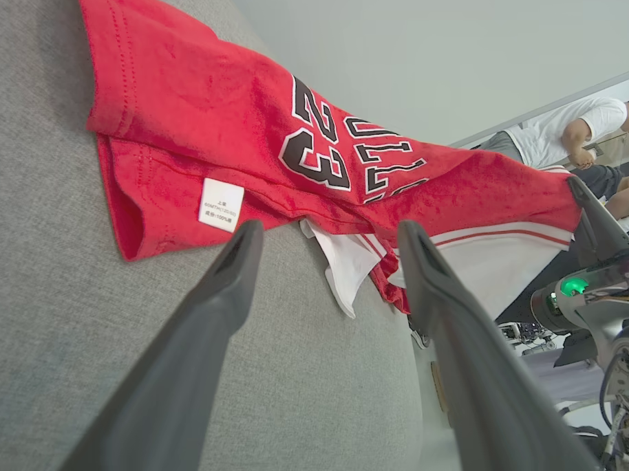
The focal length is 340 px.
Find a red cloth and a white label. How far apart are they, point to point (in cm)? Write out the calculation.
Red cloth: pixel (204, 114), depth ≈ 19.1 cm
White label: pixel (222, 194), depth ≈ 20.5 cm
Offset across the image ≈ 4.6 cm
Depth offset = 20.5 − 19.1 = 1.4 cm
Distance = √(offset across the image² + depth offset²) = √(4.6² + 1.4²) = 4.8 cm
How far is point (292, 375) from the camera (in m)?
0.26
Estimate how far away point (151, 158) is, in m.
0.17
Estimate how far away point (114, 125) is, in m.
0.15
